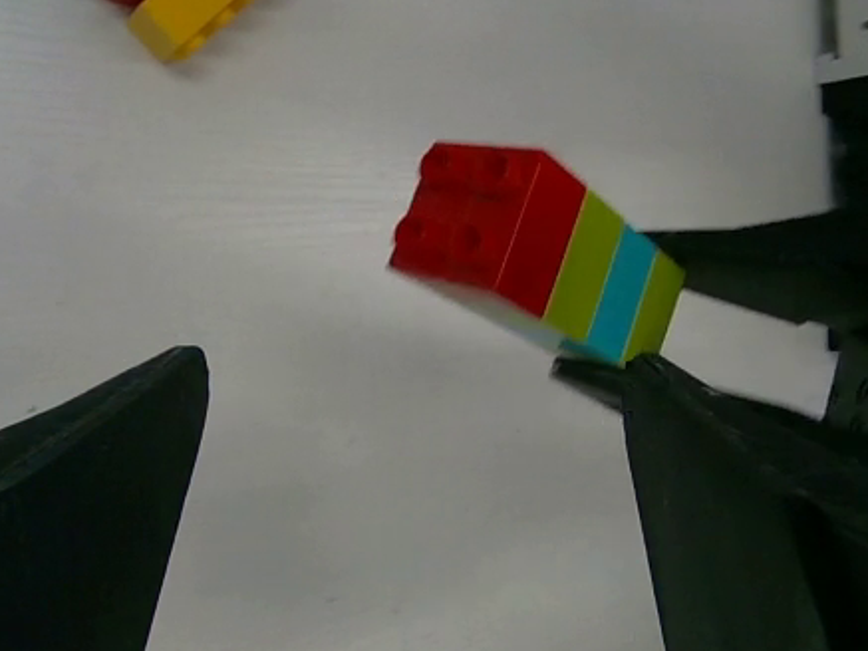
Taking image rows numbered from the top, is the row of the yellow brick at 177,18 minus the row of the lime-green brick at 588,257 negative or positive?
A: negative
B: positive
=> A: negative
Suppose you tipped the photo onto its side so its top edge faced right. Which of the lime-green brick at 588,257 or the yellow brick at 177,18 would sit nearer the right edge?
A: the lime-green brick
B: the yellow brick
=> B: the yellow brick
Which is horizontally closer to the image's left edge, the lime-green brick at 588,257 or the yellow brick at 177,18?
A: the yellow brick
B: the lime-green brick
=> A: the yellow brick
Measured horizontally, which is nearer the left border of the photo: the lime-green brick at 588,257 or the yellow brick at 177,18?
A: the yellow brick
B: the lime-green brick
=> A: the yellow brick
